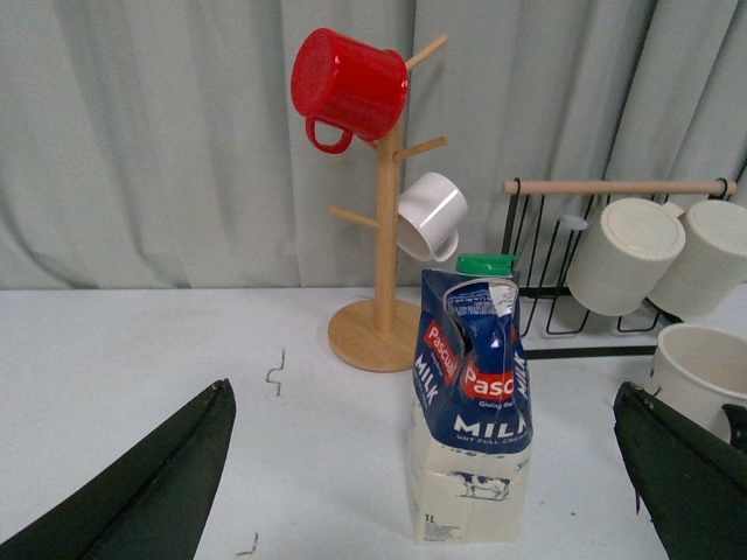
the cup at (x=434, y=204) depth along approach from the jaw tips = 36 centimetres
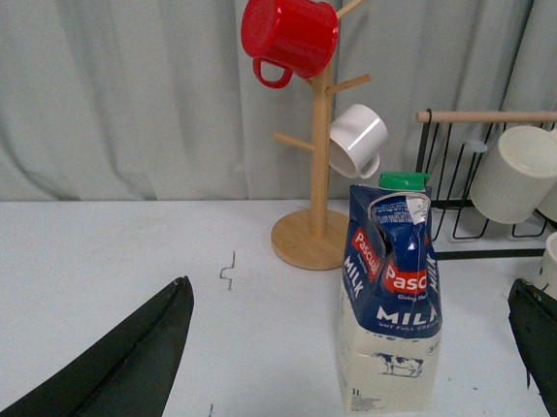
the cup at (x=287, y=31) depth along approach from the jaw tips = 29 centimetres
